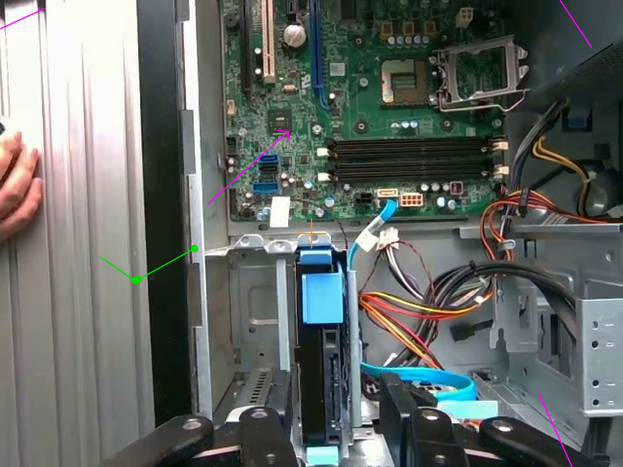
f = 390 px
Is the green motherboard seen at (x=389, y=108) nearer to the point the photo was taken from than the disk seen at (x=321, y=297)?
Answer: No
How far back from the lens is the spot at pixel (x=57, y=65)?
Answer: 0.36 m
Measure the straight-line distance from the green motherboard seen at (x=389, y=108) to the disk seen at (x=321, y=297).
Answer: 0.21 m
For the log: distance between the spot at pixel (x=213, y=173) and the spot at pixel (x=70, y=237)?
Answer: 0.17 m
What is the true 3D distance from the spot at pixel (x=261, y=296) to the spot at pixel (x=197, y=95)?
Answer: 0.21 m
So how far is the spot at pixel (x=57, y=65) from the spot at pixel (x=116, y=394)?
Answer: 0.32 m
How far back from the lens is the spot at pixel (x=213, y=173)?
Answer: 0.31 m
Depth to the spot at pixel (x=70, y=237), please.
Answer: 0.37 m
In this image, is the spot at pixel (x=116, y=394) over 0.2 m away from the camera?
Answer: Yes
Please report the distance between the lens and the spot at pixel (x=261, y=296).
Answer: 0.36 m
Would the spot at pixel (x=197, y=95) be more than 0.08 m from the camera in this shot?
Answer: Yes
